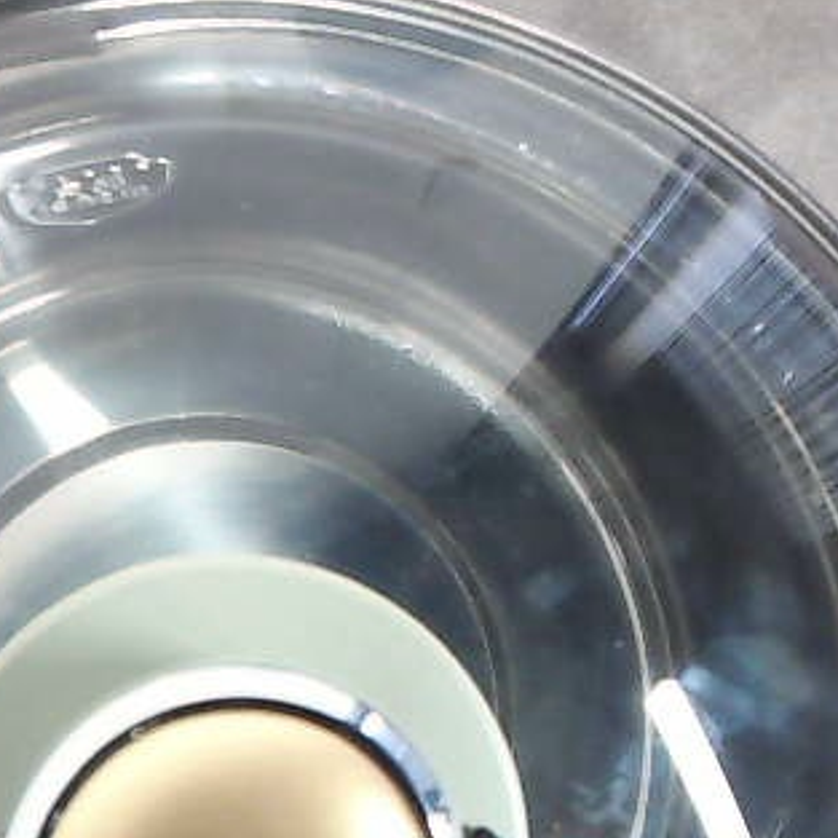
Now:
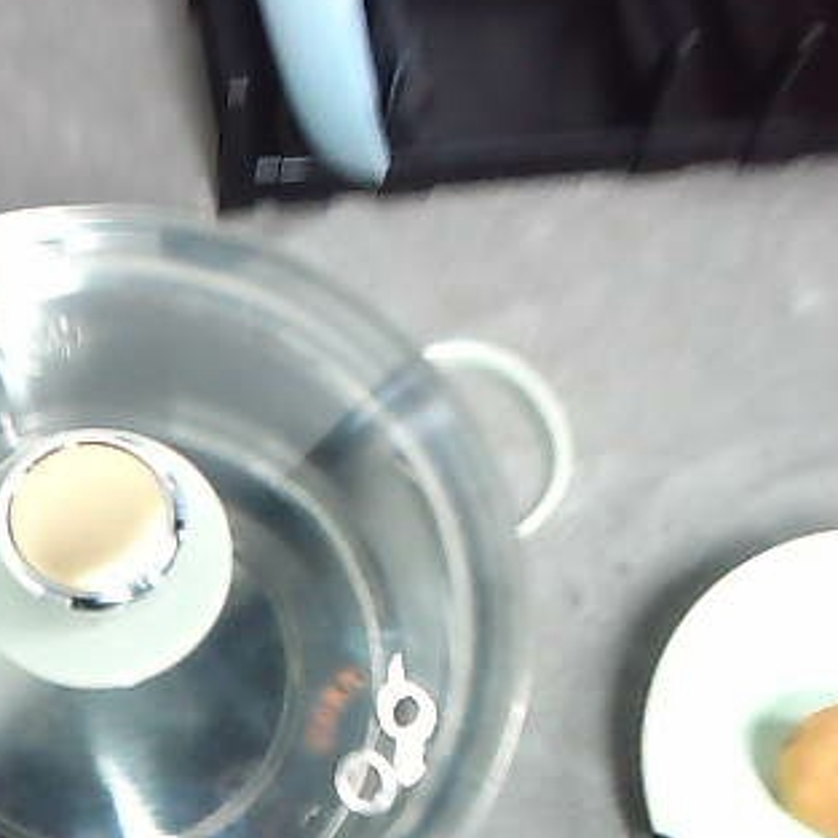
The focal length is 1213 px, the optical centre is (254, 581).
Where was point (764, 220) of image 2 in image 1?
out of view
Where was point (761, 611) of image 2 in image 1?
out of view
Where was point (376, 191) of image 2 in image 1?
out of view
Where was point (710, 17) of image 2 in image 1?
out of view
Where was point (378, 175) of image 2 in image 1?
out of view
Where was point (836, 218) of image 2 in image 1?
out of view
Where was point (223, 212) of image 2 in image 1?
out of view
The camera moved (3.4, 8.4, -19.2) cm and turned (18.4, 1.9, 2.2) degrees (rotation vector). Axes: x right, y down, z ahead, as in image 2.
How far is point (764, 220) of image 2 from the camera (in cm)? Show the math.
In image 1: out of view, so can't triangulate
Depth ≈ 56.3 cm
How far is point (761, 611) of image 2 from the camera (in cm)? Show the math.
In image 1: out of view, so can't triangulate
Depth ≈ 50.3 cm
